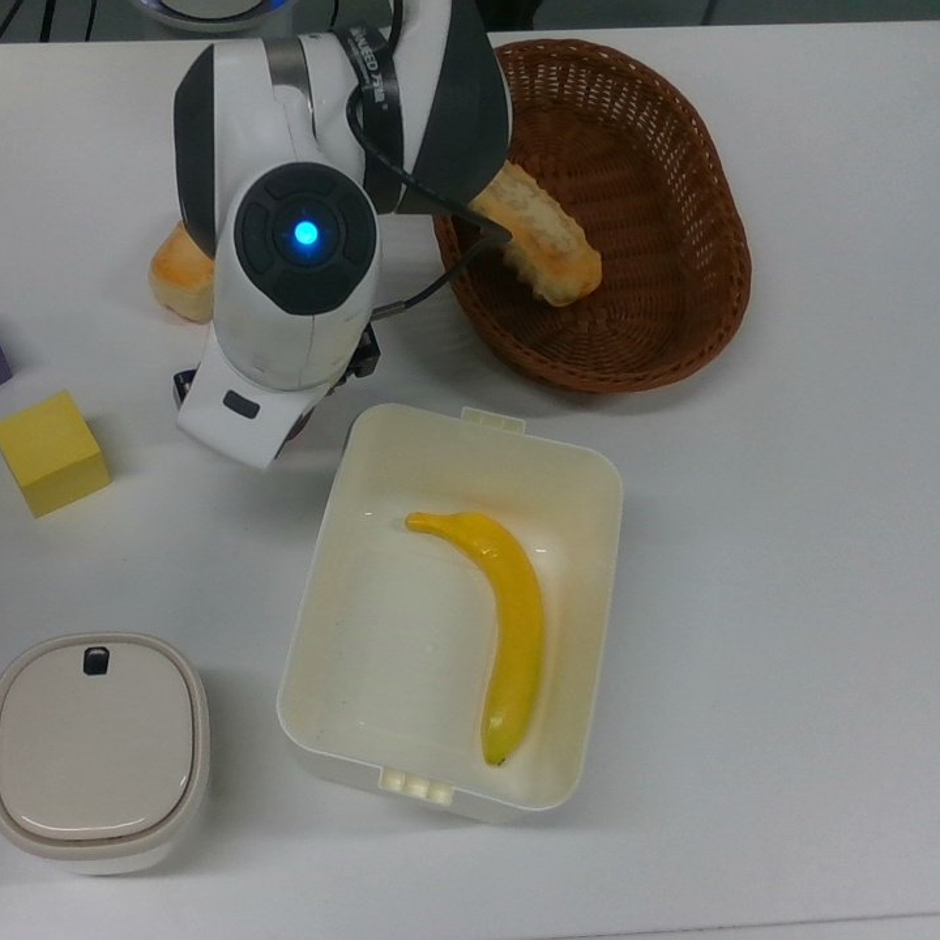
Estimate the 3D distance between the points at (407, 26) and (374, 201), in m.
0.09
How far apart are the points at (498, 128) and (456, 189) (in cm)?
3.8
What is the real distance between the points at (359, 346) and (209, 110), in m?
0.24
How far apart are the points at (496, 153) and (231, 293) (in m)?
0.17
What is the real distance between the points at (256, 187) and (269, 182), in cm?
0.7
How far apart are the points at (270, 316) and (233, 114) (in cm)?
10.9
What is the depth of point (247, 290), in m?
0.55
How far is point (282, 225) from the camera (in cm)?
54.6
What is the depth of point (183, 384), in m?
0.78
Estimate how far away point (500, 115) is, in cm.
60.9
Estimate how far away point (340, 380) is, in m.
0.84
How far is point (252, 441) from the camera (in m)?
0.68
